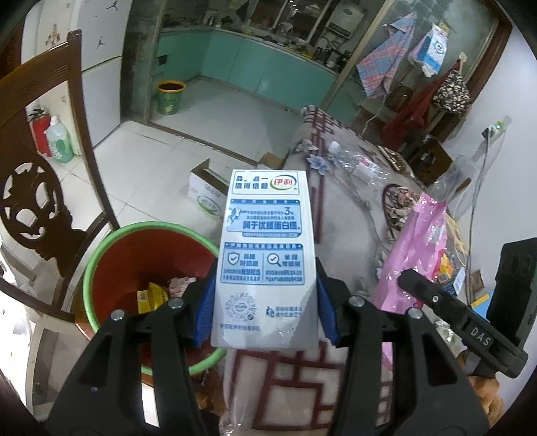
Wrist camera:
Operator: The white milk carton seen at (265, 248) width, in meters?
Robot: about 0.051 m
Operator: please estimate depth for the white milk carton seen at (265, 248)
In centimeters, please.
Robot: about 10.8 cm
